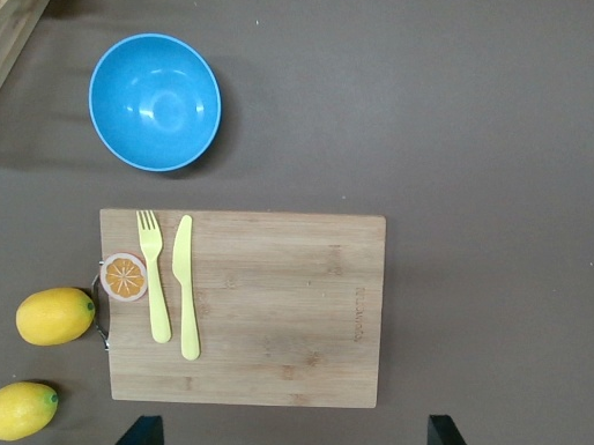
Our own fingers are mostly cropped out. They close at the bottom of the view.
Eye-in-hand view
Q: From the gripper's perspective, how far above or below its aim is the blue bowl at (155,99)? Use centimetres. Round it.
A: up by 21 centimetres
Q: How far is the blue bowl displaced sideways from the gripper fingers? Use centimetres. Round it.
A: left by 18 centimetres
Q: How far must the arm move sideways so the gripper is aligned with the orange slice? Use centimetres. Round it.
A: left by 23 centimetres
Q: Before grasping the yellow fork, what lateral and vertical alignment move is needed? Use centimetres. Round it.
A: left by 19 centimetres, up by 1 centimetre
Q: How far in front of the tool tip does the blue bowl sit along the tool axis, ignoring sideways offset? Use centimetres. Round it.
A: 35 centimetres
